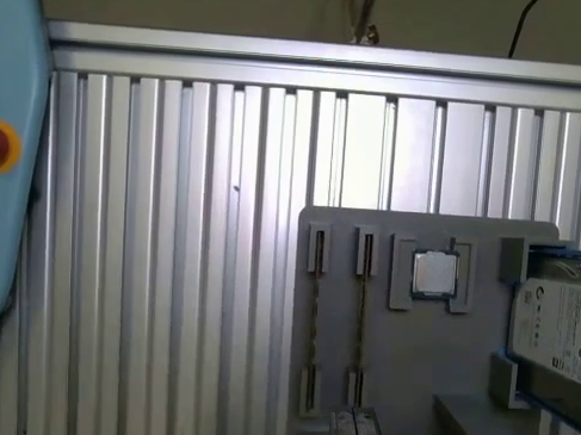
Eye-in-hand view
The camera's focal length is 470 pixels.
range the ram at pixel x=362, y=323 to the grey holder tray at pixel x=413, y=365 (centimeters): 5.4
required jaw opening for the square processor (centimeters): 3.4
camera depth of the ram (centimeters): 36.6
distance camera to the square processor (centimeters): 35.9
